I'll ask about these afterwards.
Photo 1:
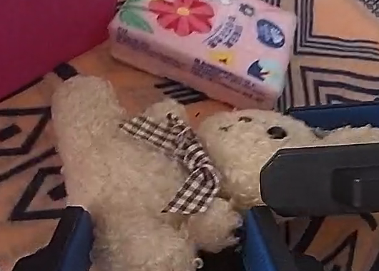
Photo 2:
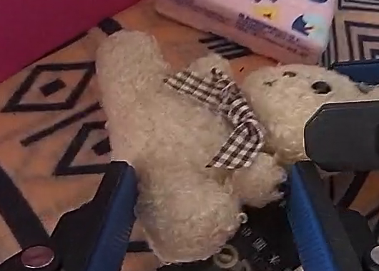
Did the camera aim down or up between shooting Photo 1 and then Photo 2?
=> down
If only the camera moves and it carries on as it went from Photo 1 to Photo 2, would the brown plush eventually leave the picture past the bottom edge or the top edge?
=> the top edge
